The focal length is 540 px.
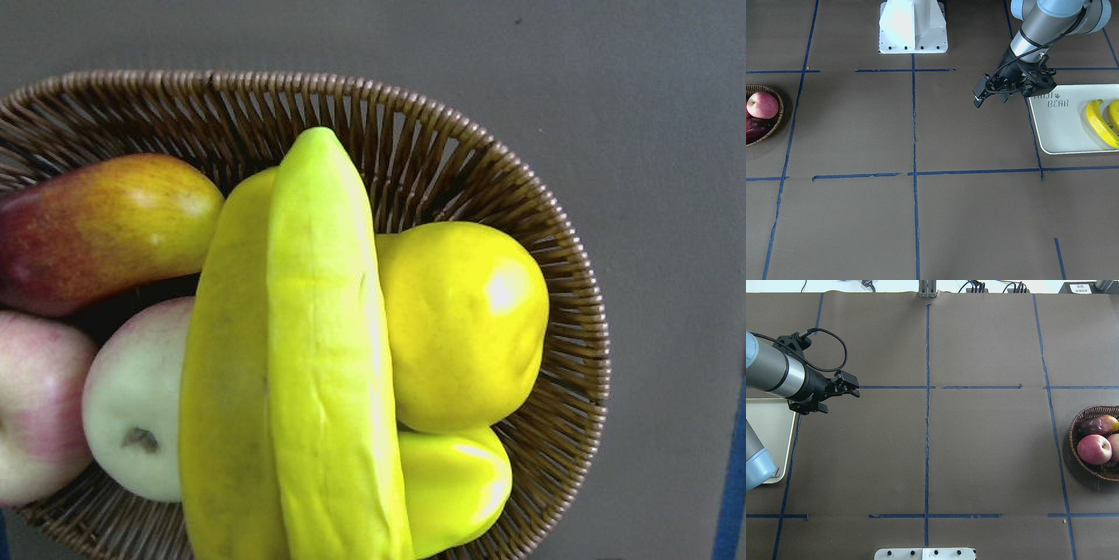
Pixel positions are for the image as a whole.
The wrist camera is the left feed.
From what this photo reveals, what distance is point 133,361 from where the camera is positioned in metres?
0.200

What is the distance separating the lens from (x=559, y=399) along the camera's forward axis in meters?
0.219

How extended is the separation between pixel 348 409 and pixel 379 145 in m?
0.113

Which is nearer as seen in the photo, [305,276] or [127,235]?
[305,276]

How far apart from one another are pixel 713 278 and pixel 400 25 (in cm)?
17.1

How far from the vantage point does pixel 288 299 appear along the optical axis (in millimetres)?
163

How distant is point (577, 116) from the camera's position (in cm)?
22.5

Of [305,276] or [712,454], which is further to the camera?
[712,454]

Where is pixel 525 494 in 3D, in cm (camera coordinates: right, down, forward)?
(6.4, 9.2, 23.0)

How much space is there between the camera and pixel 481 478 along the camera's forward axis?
198mm

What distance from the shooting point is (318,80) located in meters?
0.195

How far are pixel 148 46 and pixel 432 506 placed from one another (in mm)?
235

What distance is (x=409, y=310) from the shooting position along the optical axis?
17.5 centimetres

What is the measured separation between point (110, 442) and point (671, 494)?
0.812 ft

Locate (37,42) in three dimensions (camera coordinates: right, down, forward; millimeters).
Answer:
(-163, -114, 260)

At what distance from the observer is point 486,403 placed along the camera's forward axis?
0.180 m

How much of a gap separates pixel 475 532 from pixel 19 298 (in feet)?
0.671

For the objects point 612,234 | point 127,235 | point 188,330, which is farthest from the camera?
point 612,234

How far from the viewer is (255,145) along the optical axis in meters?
0.232

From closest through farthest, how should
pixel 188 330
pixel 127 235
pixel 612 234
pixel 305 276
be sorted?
pixel 305 276, pixel 188 330, pixel 127 235, pixel 612 234

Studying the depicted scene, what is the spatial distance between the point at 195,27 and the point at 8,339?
156 millimetres

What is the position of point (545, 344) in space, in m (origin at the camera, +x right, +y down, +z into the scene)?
(0.069, 0.026, 0.217)
